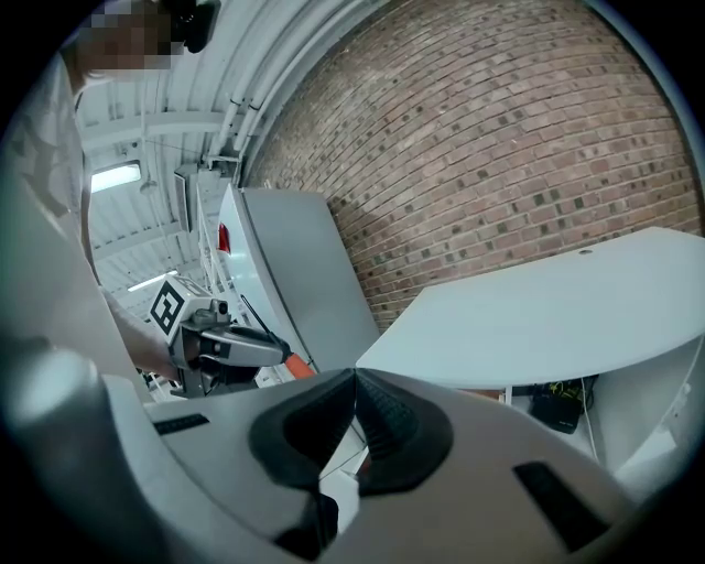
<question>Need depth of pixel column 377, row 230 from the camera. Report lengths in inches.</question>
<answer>About 35.9 inches.</answer>
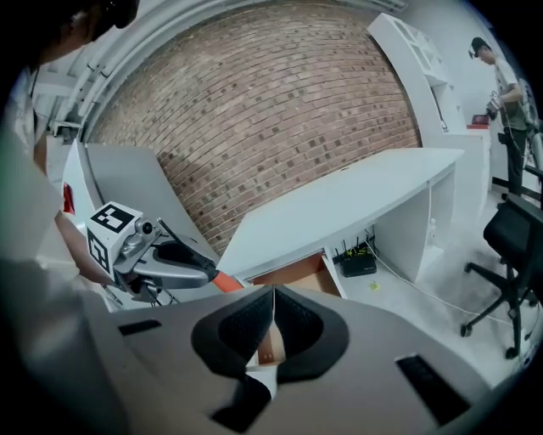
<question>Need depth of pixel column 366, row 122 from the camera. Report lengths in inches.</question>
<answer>About 27.9 inches.</answer>
